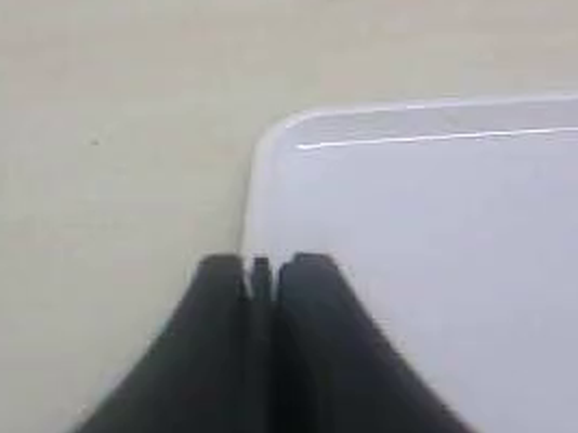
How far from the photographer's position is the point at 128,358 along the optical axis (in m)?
0.377

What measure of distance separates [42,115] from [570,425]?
11.54 inches

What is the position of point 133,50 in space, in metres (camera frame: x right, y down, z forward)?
(-0.082, -0.086, 0.550)

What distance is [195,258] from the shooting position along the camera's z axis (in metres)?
0.414

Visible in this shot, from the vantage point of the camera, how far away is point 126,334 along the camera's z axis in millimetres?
388

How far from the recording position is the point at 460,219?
16.23 inches

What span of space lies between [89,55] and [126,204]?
0.446ft

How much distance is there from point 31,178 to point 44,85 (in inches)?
3.17

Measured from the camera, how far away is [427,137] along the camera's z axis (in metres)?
0.456

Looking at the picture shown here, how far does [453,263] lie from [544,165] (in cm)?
6.8

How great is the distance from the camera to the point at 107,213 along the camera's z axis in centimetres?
44.5

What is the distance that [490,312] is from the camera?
37.3 centimetres

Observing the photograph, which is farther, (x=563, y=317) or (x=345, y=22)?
(x=345, y=22)

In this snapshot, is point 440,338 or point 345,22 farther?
point 345,22

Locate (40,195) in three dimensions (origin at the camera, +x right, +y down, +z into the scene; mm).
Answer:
(-107, -9, 460)

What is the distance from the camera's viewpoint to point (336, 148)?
0.458m

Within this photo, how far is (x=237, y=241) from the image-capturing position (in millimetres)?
421

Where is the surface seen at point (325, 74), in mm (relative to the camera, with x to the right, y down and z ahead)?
(18, -68, 509)

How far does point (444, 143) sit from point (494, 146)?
0.021m
